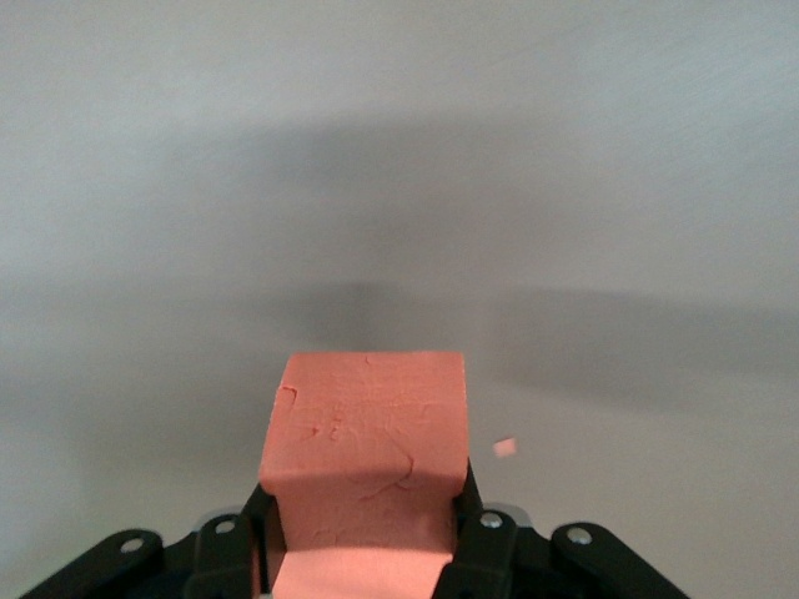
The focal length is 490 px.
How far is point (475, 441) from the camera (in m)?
0.320
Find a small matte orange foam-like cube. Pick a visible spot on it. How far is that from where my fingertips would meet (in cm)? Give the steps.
Where the fingertips would meet: pixel (370, 477), depth ≈ 16.4 cm
Small matte orange foam-like cube: pixel (365, 462), depth ≈ 14.3 cm
Ahead = object depth − fingertip depth = 14.3 − 16.4 = -2.1 cm
Right of the fingertips ≈ 0.0 cm
Down from the fingertips ≈ -1.2 cm
Total distance = √(ahead² + right² + down²) = √((-2.1)² + 0.0² + (-1.2)²) = 2.4 cm
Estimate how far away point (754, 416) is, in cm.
26.8
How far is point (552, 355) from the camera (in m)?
0.286
